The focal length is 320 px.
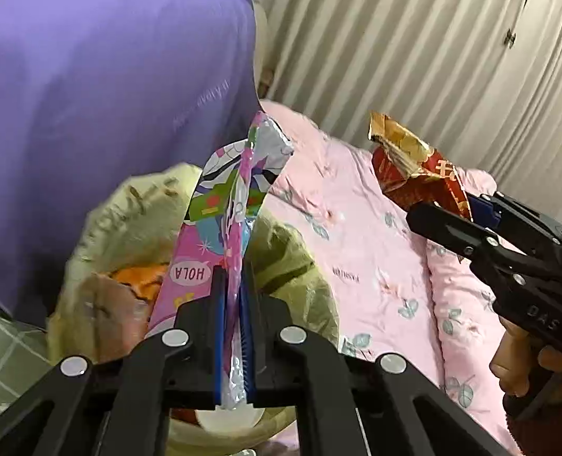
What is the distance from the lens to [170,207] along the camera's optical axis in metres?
0.257

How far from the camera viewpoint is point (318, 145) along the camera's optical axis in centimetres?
134.9

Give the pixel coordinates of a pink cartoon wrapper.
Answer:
(227, 204)

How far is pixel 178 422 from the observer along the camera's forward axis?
0.542ft

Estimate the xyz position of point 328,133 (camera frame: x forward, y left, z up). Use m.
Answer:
(2.018, -0.322, 0.603)

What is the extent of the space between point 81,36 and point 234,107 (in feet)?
2.202

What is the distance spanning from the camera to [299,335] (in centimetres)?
8.1

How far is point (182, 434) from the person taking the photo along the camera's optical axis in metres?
0.163

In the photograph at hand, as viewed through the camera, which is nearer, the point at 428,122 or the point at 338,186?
the point at 338,186

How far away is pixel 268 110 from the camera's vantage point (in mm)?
1278

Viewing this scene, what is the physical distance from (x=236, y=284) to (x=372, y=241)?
3.393 feet

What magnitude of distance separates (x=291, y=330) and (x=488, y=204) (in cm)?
16.2

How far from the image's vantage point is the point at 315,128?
57.26 inches

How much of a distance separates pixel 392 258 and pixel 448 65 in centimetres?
135.9

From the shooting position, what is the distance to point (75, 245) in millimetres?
339

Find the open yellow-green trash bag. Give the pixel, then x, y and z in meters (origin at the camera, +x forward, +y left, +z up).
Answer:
[107,230], at (0.222, 0.132, -0.004)

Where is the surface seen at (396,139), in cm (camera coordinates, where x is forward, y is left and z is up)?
(17.2, -6.8, 4.8)

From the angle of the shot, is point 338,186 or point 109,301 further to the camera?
point 338,186

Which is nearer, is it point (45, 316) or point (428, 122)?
point (45, 316)

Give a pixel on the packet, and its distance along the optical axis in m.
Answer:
[414, 168], 0.162 m
